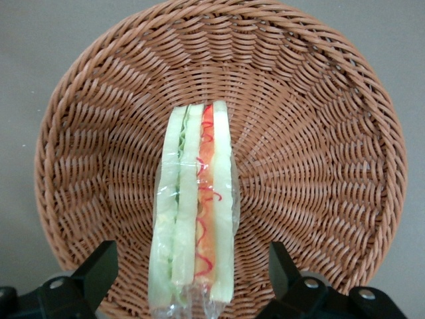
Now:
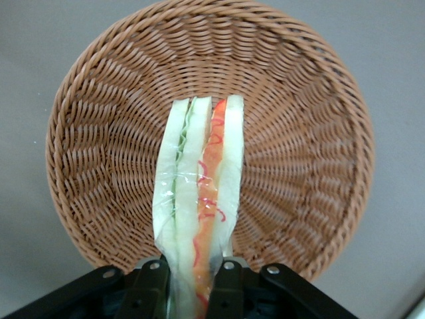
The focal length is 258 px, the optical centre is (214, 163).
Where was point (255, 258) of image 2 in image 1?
[263, 287]
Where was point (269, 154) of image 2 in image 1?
[286, 174]
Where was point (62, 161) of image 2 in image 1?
[54, 169]
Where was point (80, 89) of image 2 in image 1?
[81, 89]
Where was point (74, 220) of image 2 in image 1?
[62, 238]
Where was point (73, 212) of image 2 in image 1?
[62, 228]
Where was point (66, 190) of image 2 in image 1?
[56, 203]
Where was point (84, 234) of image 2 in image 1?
[73, 255]
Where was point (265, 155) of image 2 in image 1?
[282, 175]
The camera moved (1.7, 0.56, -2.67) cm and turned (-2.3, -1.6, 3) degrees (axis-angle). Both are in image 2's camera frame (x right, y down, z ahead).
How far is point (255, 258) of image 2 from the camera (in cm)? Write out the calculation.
Same point in image 1: (263, 287)
Lens distortion: small
Without the rotation = (263, 287) rotated by (2.3, 1.6, -3) degrees = (276, 272)
Disparity in x = 276 - 255 = 21 px
Pixels from centre = 276 - 214 = 62 px
Depth = (focal length * move right - pixels from centre * move ahead) / disparity = (258 * 1.7 - 62 * (-2.67)) / 21 = (438.6 - (-165.54)) / 21 = 604.14 / 21 = 28.8 cm
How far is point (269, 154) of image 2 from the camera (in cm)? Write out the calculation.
Same point in image 1: (286, 174)
Lens distortion: small
Without the rotation = (286, 174) rotated by (2.3, 1.6, -3) degrees = (294, 160)
Disparity in x = 294 - 269 = 25 px
Pixels from centre = 294 - 214 = 80 px
Depth = (focal length * move right - pixels from centre * move ahead) / disparity = (258 * 1.7 - 80 * (-2.67)) / 25 = (438.6 - (-213.6)) / 25 = 652.2 / 25 = 26.1 cm
